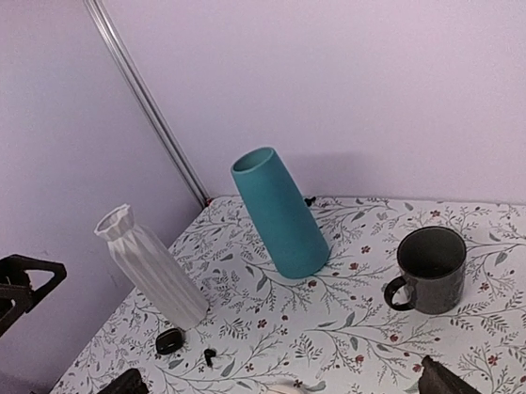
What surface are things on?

They are on a white surface with a floral and leaf pattern.

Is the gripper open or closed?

The gripper looks open, with dark tips far apart at the bottom edge.

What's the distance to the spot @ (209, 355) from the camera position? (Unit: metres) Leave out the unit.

0.475

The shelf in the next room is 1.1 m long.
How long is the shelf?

1.1 m

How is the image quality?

The image is a bit soft and grainy, but the objects are clear enough to make out.

